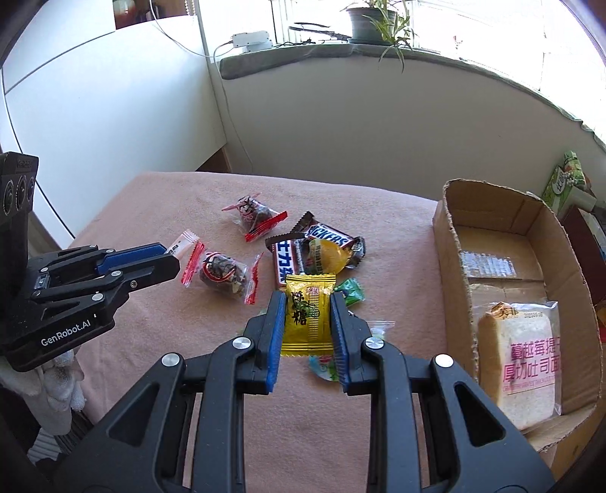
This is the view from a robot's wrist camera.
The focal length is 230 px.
real distance the spot at pixel (270, 137) to the spot at pixel (304, 124) - 0.130 m.
real distance the spot at pixel (419, 167) to the spot at pixel (281, 235) - 0.573 m.
real distance the spot at pixel (156, 67) to the spot at pixel (291, 194) - 0.548 m.
distance camera to the spot at pixel (304, 124) - 0.640 m.
depth of the spot at pixel (281, 235) - 0.240 m.
